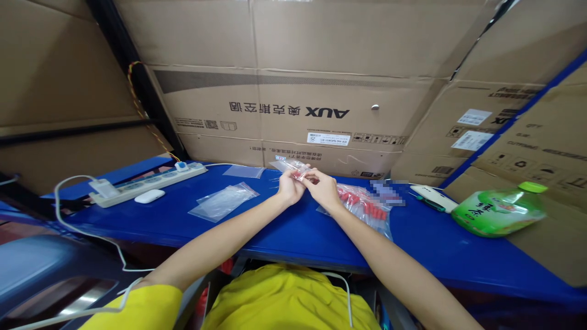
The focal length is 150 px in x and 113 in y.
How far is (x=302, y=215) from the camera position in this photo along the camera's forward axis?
1.311 ft

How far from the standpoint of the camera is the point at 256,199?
459mm

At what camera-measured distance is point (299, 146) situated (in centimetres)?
55.3

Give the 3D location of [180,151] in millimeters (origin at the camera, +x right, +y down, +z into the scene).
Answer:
(-518, -89, 645)

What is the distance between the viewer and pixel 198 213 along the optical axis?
39.1cm

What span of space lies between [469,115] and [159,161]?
1096 mm

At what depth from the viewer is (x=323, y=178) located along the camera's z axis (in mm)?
378

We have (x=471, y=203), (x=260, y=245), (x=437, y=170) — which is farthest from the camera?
(x=437, y=170)

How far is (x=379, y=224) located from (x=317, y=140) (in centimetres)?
38.3

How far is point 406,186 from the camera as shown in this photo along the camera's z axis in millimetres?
603

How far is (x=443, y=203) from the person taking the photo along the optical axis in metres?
0.511

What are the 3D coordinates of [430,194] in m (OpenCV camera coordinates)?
(0.507, 0.139, 0.559)

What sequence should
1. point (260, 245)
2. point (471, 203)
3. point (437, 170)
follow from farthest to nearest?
point (437, 170) > point (471, 203) > point (260, 245)

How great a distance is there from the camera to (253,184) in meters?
0.533

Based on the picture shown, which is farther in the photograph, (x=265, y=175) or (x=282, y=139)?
(x=265, y=175)

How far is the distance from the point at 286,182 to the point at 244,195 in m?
0.174

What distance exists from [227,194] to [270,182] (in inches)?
6.14

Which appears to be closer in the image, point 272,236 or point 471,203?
point 272,236

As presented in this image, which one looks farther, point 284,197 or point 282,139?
point 282,139

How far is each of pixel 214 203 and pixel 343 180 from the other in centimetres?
48.4

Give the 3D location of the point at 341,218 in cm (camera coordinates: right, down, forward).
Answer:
(9.8, 15.3, 32.6)

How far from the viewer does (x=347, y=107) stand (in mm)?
443

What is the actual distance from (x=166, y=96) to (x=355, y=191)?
75.4 centimetres
